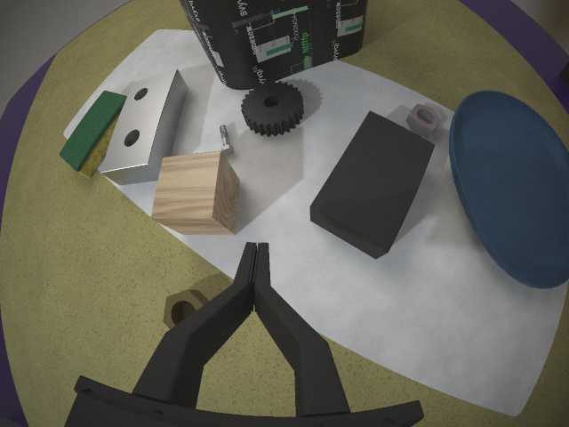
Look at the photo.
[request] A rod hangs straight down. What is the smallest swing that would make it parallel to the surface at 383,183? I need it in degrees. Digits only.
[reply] 90
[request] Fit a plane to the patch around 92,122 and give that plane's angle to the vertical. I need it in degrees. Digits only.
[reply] 90
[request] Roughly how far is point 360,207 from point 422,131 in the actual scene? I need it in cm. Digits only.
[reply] 11
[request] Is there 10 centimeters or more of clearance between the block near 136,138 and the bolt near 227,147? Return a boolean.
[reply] False
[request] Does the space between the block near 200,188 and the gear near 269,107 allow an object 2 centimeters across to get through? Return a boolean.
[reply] True
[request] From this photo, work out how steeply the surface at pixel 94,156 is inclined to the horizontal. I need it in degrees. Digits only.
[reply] 89
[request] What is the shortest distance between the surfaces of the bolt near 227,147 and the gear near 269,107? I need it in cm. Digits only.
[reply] 2
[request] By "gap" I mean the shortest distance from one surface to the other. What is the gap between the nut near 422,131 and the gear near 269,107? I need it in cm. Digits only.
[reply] 9
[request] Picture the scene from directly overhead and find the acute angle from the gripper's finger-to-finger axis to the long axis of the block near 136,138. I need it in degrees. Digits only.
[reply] 89
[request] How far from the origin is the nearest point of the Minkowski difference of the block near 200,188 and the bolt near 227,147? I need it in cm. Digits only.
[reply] 2
